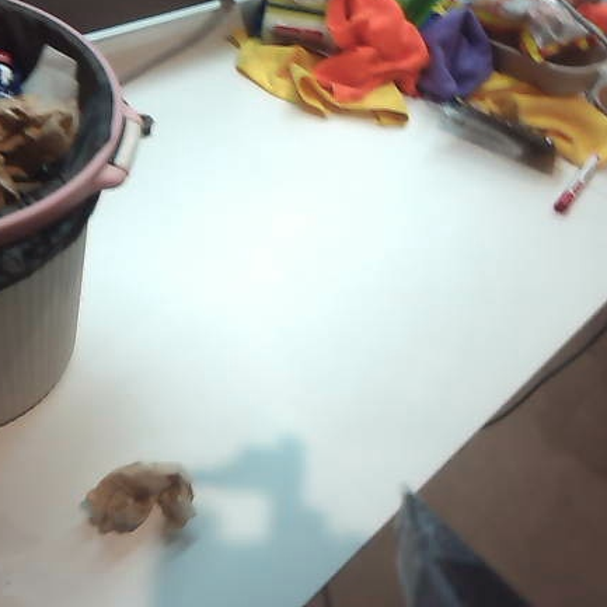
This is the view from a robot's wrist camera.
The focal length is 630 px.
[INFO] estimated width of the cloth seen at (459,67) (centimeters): 8.8
